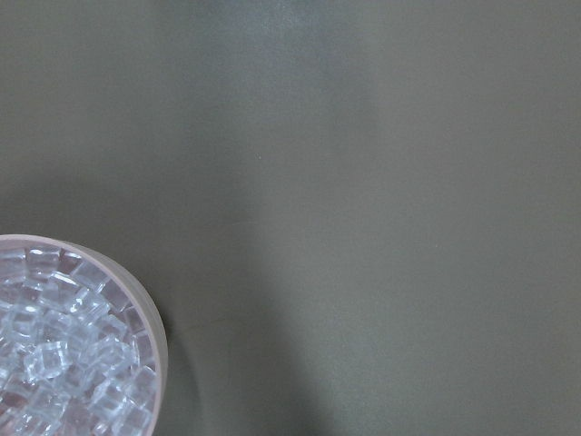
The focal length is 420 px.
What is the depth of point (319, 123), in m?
0.372
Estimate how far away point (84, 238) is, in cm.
38.3
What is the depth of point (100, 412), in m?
0.326
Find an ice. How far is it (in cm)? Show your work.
Location: (49, 361)
Opposite edges: (43, 343), (51, 378)
Size in pixels = √((51 - 43)² + (378 - 343)²) = 36 px
Real size ≈ 2.8 cm
Distance = focal length · real size / size in pixels = 420 · 2.8 / 36 = 32.7 cm
